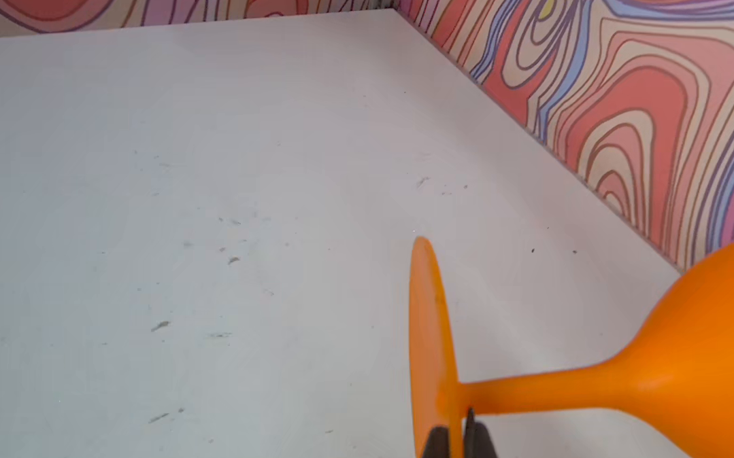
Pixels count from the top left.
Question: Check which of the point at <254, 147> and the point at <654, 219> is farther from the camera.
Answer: the point at <654, 219>

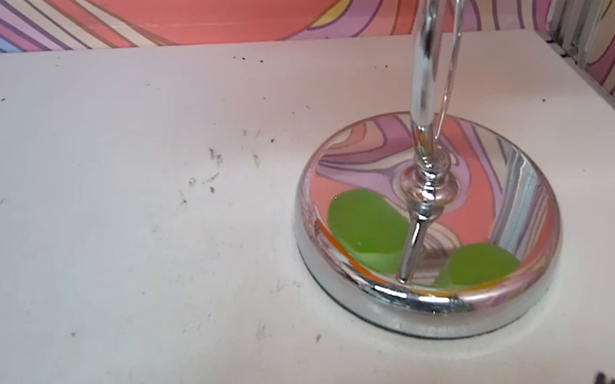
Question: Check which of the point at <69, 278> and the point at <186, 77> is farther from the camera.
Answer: the point at <186, 77>

